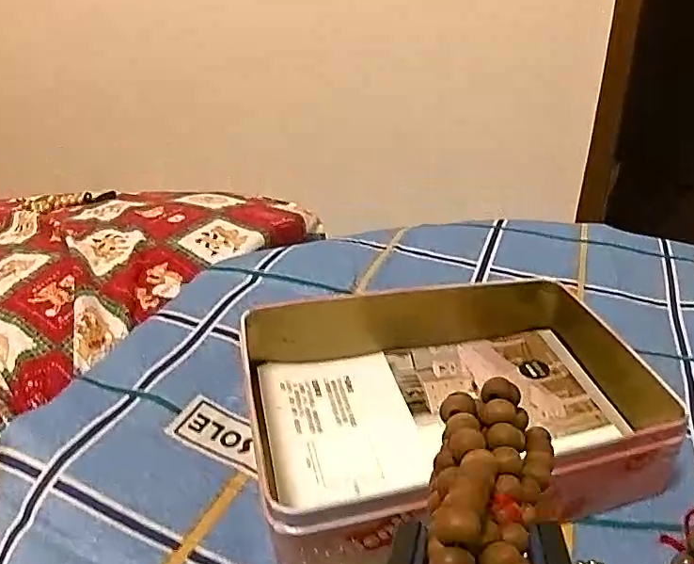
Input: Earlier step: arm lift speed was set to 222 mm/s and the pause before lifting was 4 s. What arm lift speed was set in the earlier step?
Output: The arm lift speed was set to 222 mm/s.
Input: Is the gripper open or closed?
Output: Closed around something
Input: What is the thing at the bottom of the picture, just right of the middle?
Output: It is a bunch of round brown wooden beads on a string.
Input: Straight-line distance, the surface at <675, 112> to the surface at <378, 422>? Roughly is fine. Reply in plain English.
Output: About 289 centimetres, straight-line.
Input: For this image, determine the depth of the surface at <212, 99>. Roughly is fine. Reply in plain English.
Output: Roughly 148 centimetres.
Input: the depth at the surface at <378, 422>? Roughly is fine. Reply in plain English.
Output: Depth: 30 centimetres.
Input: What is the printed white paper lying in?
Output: It is lying inside the open rectangular metal tin.
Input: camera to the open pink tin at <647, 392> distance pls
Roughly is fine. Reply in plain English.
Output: Somewhere near 26 centimetres.
